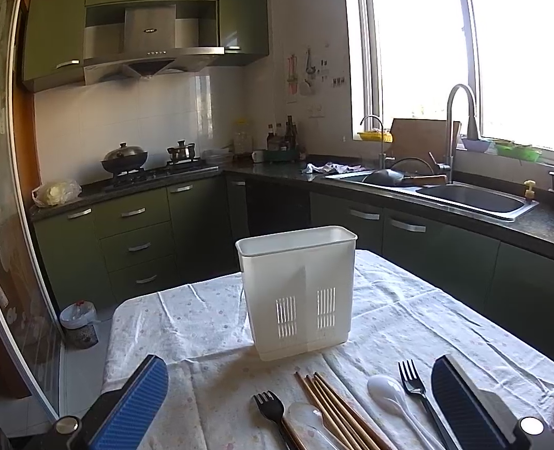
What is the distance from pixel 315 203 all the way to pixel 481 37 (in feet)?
3.856

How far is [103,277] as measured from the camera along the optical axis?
1766 mm

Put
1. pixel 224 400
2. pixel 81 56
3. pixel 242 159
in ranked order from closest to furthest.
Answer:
pixel 224 400 → pixel 81 56 → pixel 242 159

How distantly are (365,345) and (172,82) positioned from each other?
2.454 metres

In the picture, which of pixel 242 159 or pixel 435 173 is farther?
pixel 242 159

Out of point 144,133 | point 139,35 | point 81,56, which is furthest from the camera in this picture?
point 144,133

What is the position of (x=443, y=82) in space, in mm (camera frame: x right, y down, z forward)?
(814, -755, 1345)

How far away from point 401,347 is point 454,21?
1.594 metres

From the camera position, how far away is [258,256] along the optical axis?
13.93 inches

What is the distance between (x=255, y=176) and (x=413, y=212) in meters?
0.983

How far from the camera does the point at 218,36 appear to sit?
1976 millimetres

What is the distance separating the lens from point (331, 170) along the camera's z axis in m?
1.481

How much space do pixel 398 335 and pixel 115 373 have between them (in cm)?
42.5

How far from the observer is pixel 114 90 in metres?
2.026

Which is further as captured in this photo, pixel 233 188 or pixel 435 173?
pixel 233 188

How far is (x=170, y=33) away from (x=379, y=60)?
4.575 ft

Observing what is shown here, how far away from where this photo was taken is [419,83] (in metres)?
1.469

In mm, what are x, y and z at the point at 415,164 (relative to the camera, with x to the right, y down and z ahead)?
(625, -291, 1351)

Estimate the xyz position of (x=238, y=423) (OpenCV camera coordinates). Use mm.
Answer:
(-46, 216, 301)

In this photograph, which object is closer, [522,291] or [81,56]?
[522,291]

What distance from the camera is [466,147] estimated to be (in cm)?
119.5

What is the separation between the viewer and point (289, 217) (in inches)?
59.47

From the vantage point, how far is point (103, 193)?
171.9cm
